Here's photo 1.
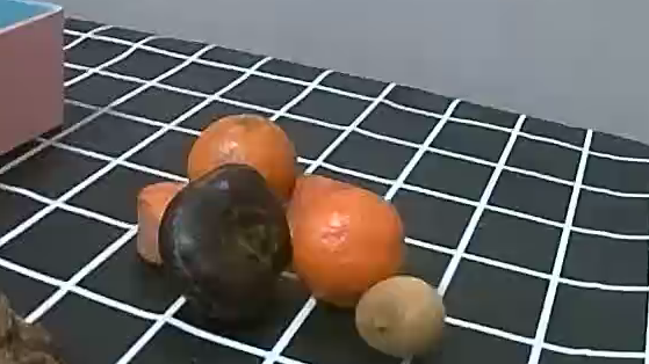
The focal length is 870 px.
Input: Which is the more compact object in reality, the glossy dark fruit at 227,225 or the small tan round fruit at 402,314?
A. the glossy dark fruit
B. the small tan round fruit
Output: B.
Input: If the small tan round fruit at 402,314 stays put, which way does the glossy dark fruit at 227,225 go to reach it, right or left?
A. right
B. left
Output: A.
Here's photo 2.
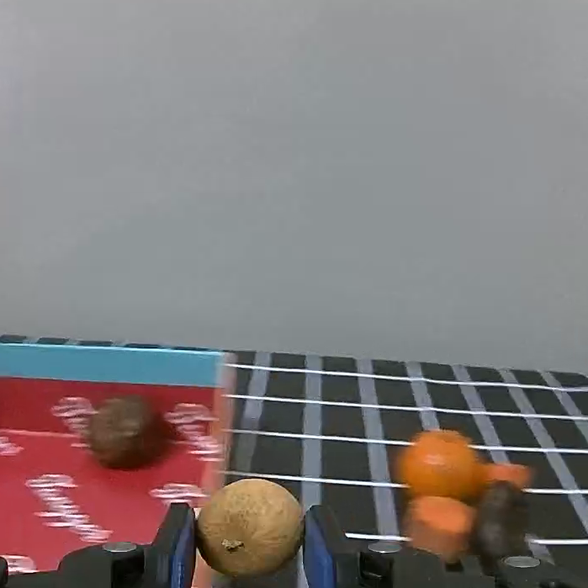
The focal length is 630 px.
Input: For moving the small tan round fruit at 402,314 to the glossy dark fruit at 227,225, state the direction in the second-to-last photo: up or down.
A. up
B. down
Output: A.
